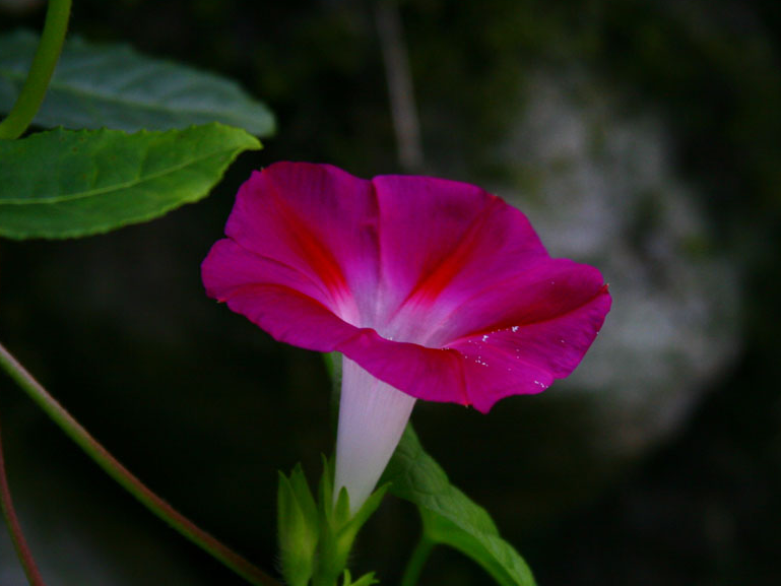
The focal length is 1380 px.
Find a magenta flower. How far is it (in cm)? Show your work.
Pixel: (403, 297)
Edges: (217, 242), (586, 348)
Size in the image = √((586 − 217)² + (348 − 242)²) = 384 px
Actual size ≈ 6.1 cm
Distance = focal length × actual size ÷ size in the image = 1380 × 6.1 ÷ 384 = 21.9 cm
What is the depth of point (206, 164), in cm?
18.6
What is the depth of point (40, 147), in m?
0.192
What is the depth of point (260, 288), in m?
0.202
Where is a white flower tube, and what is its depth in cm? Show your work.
Pixel: (367, 431)
Edges: (354, 512), (373, 376)
Size in the image = √((373 − 354)² + (512 − 376)²) = 137 px
Actual size ≈ 2.2 cm
Distance = focal length × actual size ÷ size in the image = 1380 × 2.2 ÷ 137 = 22.2 cm
